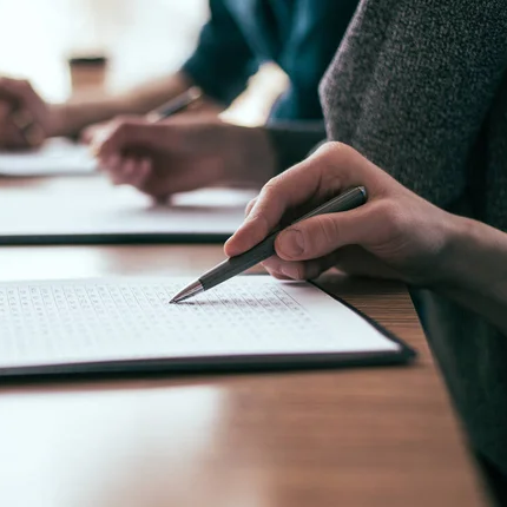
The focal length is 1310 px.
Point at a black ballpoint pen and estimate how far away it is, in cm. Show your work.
Position in the image: (267, 248)
Endpoints: (170, 302), (366, 189)
Apparent span = sqrt((366 - 170)^2 + (302 - 189)^2) = 226 px
True span ≈ 13.8 cm
Depth = focal length * true span / apparent span = 1310 * 13.8 / 226 = 80.0 cm
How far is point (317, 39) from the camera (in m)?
1.34
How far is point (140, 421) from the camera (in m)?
0.64
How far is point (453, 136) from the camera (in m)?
0.91
